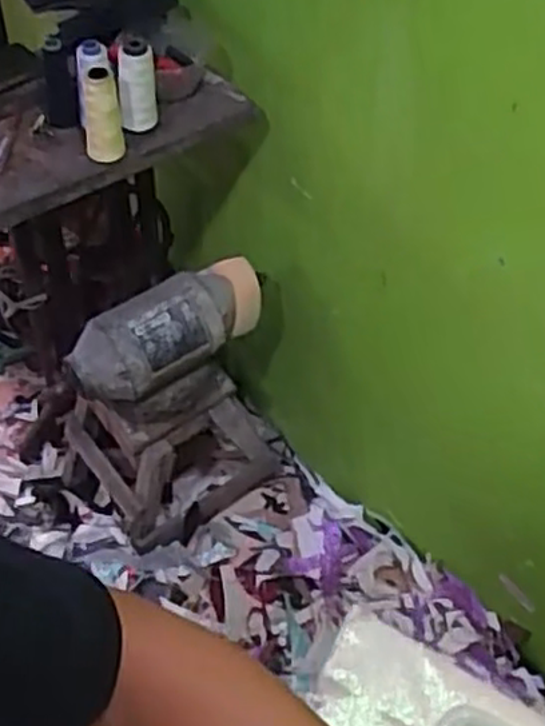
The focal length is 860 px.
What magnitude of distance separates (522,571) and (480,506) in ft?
0.57

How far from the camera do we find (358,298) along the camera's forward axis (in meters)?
1.28

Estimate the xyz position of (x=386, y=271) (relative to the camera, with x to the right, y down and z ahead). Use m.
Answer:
(0.157, -0.128, 1.198)

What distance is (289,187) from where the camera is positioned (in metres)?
1.22

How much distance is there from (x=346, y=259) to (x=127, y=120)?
0.38 m

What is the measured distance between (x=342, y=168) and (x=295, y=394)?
0.53m

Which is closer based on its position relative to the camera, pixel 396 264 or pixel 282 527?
pixel 396 264

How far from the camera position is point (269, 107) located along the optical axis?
3.855ft

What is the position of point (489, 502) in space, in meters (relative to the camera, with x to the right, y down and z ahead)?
(0.313, 0.199, 1.286)

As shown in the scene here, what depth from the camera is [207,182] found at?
1401 mm

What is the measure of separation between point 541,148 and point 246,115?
424mm

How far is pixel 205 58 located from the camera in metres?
1.15

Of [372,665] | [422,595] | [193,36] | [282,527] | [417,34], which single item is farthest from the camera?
[282,527]

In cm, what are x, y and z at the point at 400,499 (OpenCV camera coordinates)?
(20.6, 22.0, 143.5)

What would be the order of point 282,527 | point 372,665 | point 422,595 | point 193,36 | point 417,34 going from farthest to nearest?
point 282,527 > point 422,595 > point 193,36 > point 417,34 > point 372,665

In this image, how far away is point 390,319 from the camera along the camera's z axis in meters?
1.27

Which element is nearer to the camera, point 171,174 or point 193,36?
point 193,36

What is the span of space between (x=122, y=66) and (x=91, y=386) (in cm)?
42.5

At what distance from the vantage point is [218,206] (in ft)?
4.68

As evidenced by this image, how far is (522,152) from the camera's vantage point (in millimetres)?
868

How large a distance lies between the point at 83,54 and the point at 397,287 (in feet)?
1.71

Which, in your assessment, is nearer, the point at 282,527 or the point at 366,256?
the point at 366,256

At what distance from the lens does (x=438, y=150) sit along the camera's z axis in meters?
0.97
